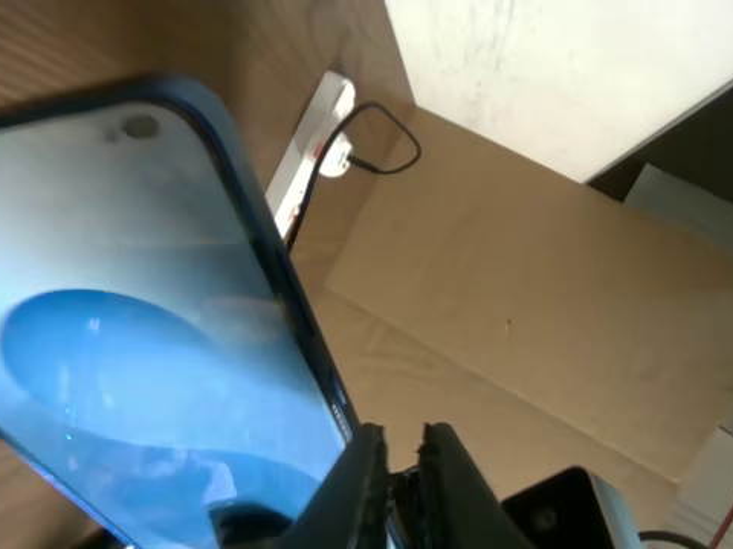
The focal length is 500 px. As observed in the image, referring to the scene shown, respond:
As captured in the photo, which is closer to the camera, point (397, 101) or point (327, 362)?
point (327, 362)

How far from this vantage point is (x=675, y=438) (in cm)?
84.4

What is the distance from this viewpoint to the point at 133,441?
0.11m

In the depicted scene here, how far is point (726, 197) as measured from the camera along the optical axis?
0.85 metres

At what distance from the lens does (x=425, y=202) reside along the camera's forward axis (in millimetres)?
966

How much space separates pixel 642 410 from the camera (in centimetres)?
85.7

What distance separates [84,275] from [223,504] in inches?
2.80

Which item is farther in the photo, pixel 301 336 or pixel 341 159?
pixel 341 159

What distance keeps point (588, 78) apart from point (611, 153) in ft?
0.66

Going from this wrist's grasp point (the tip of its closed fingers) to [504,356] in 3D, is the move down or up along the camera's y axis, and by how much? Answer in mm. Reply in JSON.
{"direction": "down", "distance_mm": 120}

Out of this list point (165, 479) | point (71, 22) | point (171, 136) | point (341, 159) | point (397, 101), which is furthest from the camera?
point (397, 101)

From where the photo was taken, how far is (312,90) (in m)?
0.54

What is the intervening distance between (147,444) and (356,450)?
5.5cm

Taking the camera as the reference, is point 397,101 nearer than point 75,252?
No

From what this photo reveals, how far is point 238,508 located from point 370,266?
0.87 metres

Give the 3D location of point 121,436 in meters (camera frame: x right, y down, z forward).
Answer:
(-0.052, 0.035, 0.109)

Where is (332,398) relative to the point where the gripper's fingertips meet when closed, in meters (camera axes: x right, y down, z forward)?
(-0.012, -0.009, 0.003)

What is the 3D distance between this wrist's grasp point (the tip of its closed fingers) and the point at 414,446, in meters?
0.93

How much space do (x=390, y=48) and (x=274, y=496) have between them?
2.257 ft

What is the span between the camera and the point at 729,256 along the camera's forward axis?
0.83 metres

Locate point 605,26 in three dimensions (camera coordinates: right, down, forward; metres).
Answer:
(0.209, -0.217, 0.418)

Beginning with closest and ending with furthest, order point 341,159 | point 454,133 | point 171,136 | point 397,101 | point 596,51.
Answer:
point 171,136, point 596,51, point 341,159, point 397,101, point 454,133

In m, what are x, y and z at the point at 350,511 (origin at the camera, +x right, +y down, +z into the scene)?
(-0.002, 0.031, 0.064)

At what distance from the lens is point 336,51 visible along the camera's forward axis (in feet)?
1.80

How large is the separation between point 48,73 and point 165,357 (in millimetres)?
240

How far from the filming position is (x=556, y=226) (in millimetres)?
903

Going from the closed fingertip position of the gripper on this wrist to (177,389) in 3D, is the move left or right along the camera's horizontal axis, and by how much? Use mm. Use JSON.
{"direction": "left", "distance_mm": 42}
